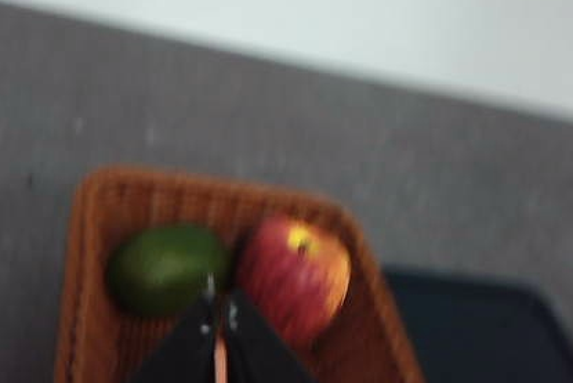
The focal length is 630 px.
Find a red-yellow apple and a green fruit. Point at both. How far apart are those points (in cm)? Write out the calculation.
Red-yellow apple: at (293, 273), depth ≈ 36.7 cm
Green fruit: at (160, 268), depth ≈ 36.4 cm
Gap in the image plane ≈ 7.7 cm
Depth gap = 36.7 - 36.4 = 0.3 cm
Distance = √(gap in the image plane² + depth gap²) = √(7.7² + 0.3²) = 7.7 cm
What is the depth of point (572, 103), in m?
0.85
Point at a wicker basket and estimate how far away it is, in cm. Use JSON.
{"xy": [363, 361], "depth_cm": 37.6}
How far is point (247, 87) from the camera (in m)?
0.68
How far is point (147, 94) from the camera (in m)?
0.61
